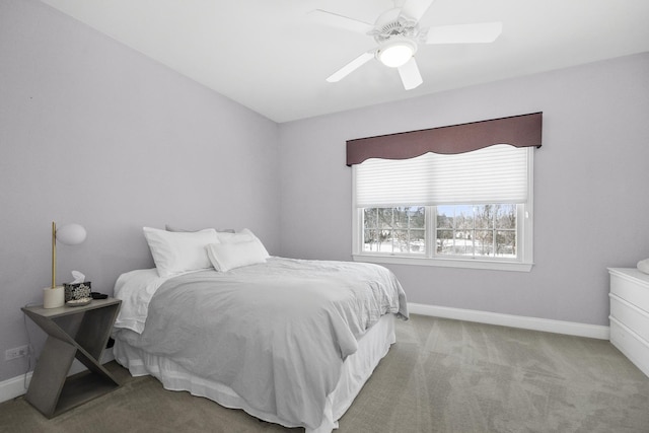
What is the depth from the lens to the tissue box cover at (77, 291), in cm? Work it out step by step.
Edges: (64, 291), (91, 291)
True size parallel to the image plane ≈ 18.0 cm
Apparent size = 91 - 64 = 27 px
Focal length ≈ 300 px
Distance from the camera = focal length * true size / apparent size = 300 * 18.0 / 27 = 200.0 cm
